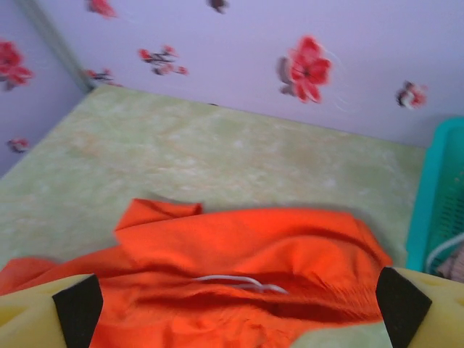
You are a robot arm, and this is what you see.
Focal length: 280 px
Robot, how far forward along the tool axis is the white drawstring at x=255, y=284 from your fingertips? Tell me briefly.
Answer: Approximately 0.181 m.
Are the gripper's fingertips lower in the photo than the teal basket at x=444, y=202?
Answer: Yes.
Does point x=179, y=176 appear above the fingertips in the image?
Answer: Yes.
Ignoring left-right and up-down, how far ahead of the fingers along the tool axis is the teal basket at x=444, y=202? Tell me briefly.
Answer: It's 0.253 m.
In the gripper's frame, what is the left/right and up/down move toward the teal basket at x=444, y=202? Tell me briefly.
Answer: It's 0.278 m to the right and 0.118 m down.
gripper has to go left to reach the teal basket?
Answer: No.
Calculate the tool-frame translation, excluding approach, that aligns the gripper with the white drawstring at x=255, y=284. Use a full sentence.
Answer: It's 0.024 m to the right and 0.188 m down in the gripper's frame.
